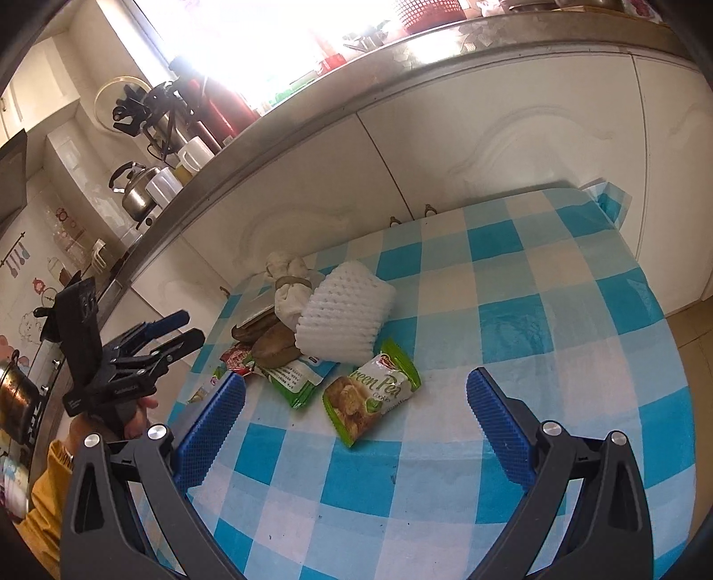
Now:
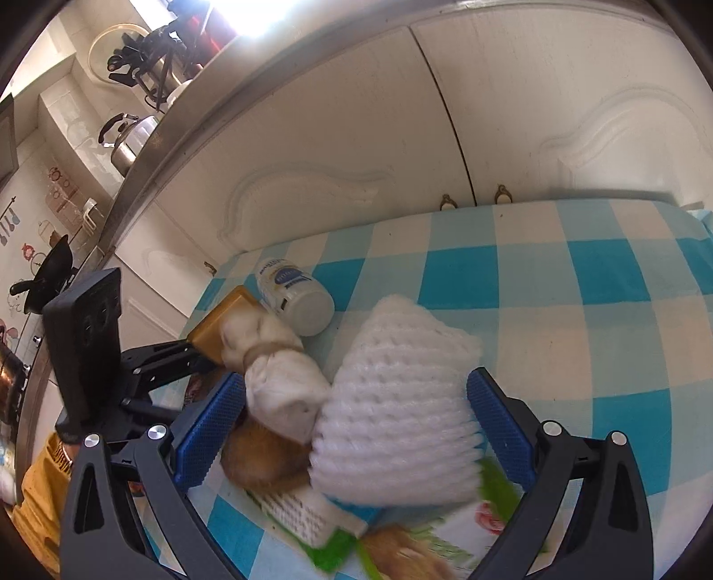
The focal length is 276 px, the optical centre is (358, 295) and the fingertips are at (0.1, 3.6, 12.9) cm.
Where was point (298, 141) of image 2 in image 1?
[293, 190]
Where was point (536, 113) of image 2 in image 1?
[441, 152]
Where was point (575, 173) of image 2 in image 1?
[477, 185]
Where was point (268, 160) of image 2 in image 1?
[273, 204]
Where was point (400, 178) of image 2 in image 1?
[361, 209]
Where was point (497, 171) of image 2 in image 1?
[423, 195]
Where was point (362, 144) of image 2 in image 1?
[336, 189]
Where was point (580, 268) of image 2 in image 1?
[473, 242]
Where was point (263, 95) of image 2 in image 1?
[268, 161]
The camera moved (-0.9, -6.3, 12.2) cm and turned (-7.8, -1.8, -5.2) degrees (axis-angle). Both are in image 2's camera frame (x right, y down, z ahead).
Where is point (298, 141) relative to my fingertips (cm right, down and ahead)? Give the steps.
Same point in image 1: (293, 190)
Lens distortion: too large to triangulate
Depth by eye ≈ 22.0 cm
Right of the camera ≈ -5.5 cm
Down from the camera ≈ -14.2 cm
Offset = (right, down, depth) - fingertips = (-5.5, -14.2, 22.0) - (0.1, 3.6, 12.9) = (-5.6, -17.8, 9.1) cm
Between the fingers? no
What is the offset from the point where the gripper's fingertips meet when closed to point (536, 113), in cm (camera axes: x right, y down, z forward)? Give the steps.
Same point in image 1: (441, 152)
Lens distortion: too large to triangulate
Depth by eye ≈ 14.1 cm
Right of the camera ≈ 13.6 cm
Down from the camera ≈ -13.9 cm
Offset = (right, down, depth) - fingertips = (13.6, -13.9, 14.1) - (0.1, 3.6, 12.9) = (13.5, -17.5, 1.2) cm
Between the fingers? no
